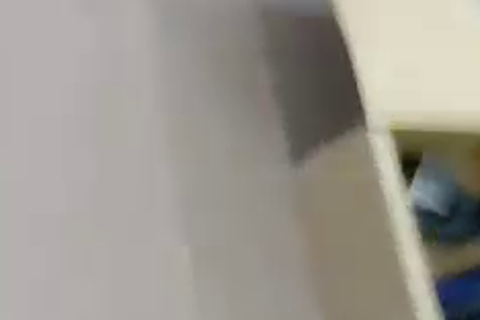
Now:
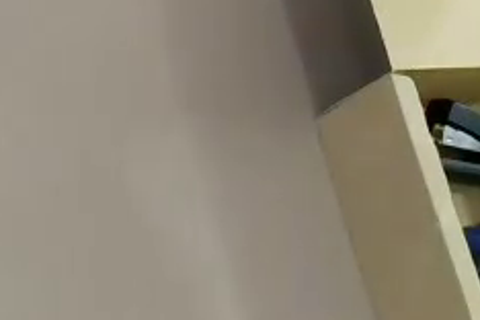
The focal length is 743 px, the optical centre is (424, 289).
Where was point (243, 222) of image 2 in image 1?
[213, 256]
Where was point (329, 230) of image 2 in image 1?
[295, 272]
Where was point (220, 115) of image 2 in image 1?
[198, 149]
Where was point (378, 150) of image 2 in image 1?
[350, 195]
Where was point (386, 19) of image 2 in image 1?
[367, 68]
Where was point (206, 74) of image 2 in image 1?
[187, 108]
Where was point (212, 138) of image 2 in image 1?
[189, 171]
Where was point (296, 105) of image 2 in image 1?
[270, 147]
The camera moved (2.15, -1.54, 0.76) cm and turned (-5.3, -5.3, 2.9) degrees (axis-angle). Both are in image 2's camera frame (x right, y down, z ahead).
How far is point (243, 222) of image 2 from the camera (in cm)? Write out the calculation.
Same point in image 1: (213, 256)
Lens distortion: too large to triangulate
Depth ≈ 45.3 cm
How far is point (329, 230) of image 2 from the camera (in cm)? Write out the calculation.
Same point in image 1: (295, 272)
Lens distortion: small
Corrected for the turn = (295, 272) rotated by (5.3, 5.3, -2.9) degrees = (362, 208)
Parallax in x = 362 - 329 = 33 px
Pixels from centre = 362 - 424 = -62 px
Depth = (focal length × move right - pixels from centre × move ahead) / parallax = (743 × 2.15 - (-62) × 0.76) / 33 = (1597.45 - (-47.12)) / 33 = 1644.57 / 33 = 49.8 cm
